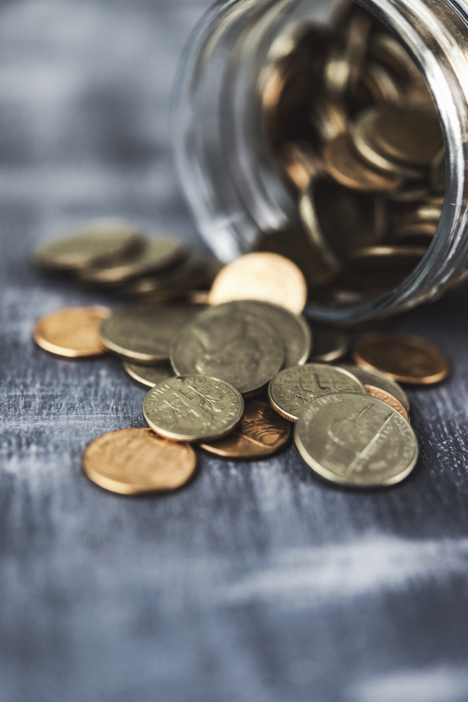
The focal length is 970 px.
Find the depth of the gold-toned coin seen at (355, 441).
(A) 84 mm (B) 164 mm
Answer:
B
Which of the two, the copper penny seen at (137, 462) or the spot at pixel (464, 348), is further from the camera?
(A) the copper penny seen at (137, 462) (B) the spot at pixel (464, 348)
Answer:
B
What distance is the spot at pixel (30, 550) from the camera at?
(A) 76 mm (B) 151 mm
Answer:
B
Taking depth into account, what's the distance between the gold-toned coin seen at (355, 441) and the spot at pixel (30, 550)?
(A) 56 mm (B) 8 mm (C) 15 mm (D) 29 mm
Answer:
A
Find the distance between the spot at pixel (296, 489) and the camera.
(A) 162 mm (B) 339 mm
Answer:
A
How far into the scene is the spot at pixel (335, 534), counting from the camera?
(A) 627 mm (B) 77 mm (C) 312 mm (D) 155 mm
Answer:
D
